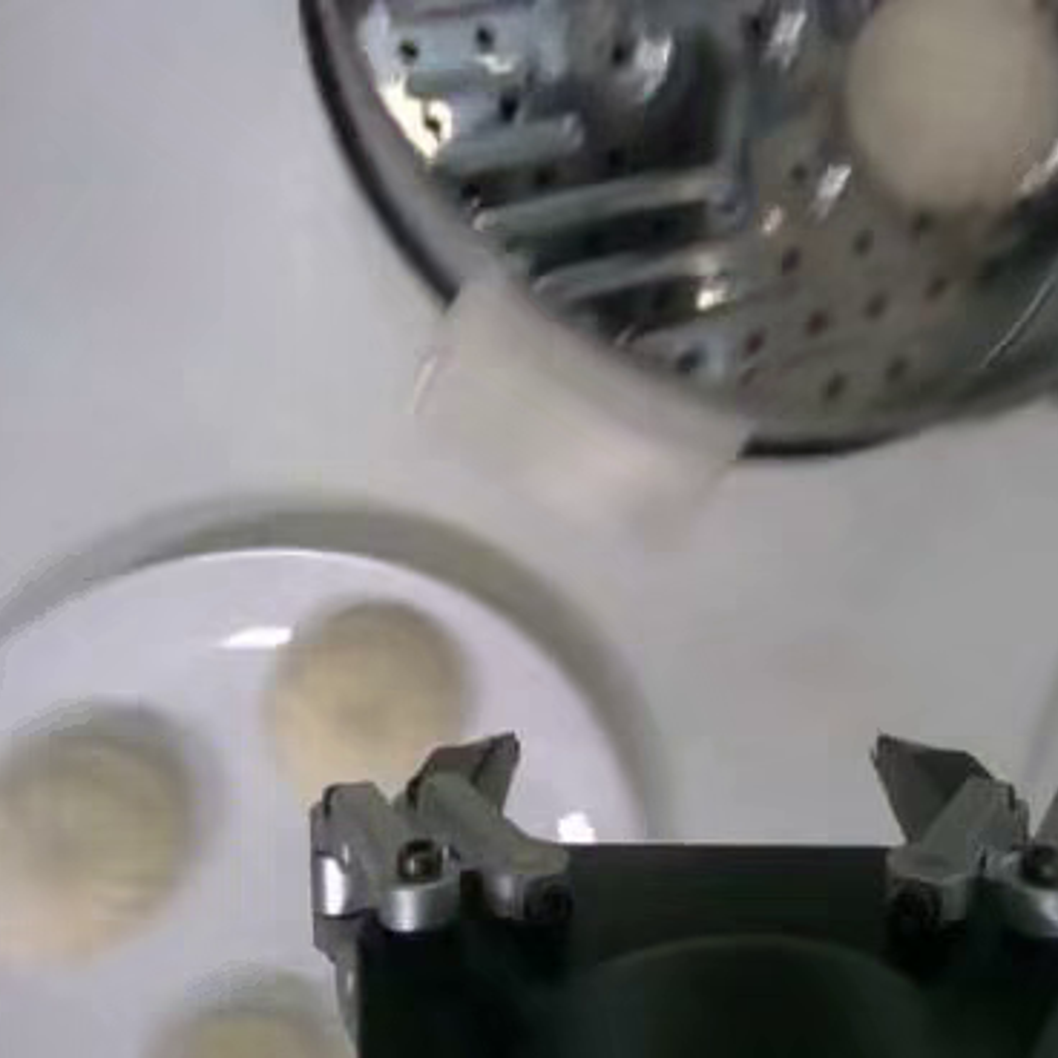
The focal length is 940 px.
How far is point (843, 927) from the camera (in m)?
0.145
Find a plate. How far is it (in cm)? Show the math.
Pixel: (162, 648)
Opposite edges: (213, 557), (239, 999)
Size in pixels = √((239 − 213)² + (999 − 557)²) = 443 px
Actual size ≈ 18.6 cm
Distance = focal length × actual size / size in pixels = 940 × 18.6 / 443 = 39.5 cm
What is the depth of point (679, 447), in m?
0.302
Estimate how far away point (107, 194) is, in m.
0.392
